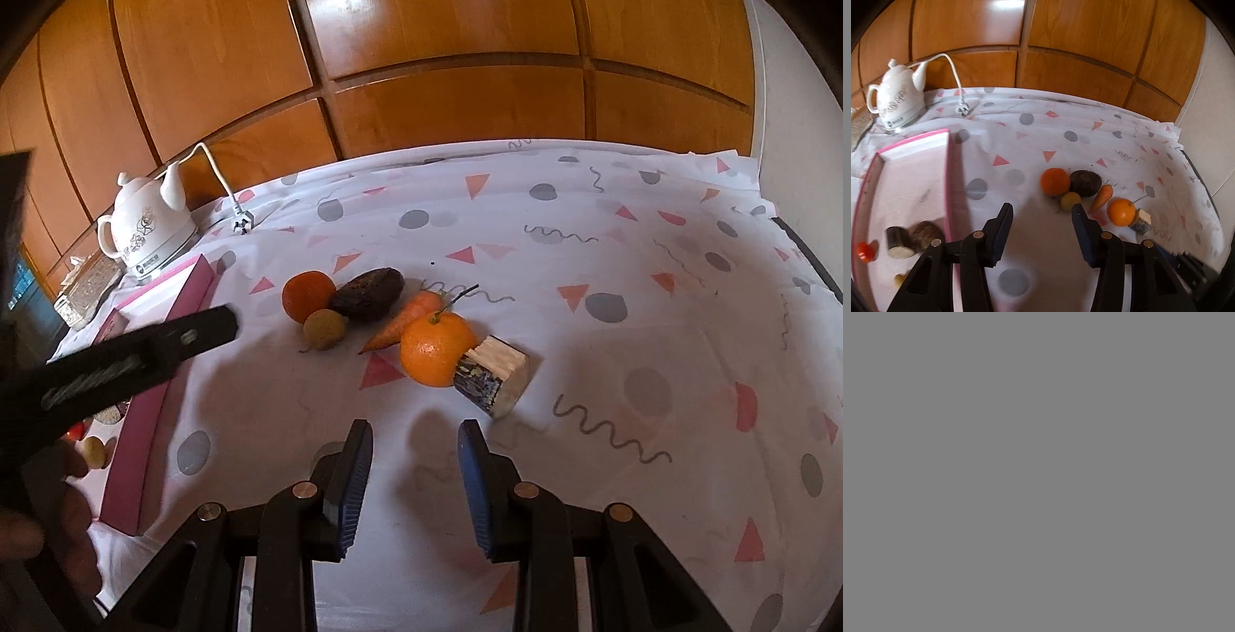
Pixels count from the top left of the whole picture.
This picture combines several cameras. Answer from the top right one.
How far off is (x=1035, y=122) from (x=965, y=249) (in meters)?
0.271

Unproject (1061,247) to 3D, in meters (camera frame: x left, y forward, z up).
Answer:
(-0.022, 0.144, -0.089)

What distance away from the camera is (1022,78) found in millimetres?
371

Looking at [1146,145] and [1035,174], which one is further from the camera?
[1146,145]

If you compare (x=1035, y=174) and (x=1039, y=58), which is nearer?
(x=1035, y=174)

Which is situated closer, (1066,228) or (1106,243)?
(1106,243)

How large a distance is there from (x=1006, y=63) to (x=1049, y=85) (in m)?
0.145

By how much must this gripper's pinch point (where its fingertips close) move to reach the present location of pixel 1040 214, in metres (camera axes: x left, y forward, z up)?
(0.000, 0.039, -0.022)

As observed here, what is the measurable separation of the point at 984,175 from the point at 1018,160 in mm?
59

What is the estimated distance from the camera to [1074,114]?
36.0 centimetres

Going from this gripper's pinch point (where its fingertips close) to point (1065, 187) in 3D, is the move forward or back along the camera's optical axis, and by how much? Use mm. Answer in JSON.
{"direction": "forward", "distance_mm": 49}

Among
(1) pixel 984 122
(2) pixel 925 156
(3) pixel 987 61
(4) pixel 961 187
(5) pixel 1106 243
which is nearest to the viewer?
(5) pixel 1106 243

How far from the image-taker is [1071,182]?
19.2cm

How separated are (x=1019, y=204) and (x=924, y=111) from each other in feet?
1.251

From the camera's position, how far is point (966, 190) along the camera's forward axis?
16.9cm

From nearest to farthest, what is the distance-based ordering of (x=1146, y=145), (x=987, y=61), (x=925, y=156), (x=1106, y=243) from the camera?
(x=1106, y=243) < (x=925, y=156) < (x=987, y=61) < (x=1146, y=145)

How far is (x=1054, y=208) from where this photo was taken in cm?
17.9

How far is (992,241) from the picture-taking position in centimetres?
7.0

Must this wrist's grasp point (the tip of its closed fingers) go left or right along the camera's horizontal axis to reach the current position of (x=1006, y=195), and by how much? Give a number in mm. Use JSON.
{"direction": "left", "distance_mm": 43}

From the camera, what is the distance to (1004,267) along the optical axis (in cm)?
11.9

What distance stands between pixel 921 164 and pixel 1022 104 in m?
0.272

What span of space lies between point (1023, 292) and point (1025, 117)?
11.41 inches

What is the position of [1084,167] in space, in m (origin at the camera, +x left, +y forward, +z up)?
(-0.073, 0.244, 0.000)

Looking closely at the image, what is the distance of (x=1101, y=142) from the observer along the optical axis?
12.09 inches

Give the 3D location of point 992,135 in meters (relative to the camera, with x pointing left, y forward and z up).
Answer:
(0.086, 0.244, 0.055)

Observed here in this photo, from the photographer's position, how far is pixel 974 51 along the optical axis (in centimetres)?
28.3

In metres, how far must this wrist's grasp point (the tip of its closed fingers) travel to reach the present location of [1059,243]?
0.057
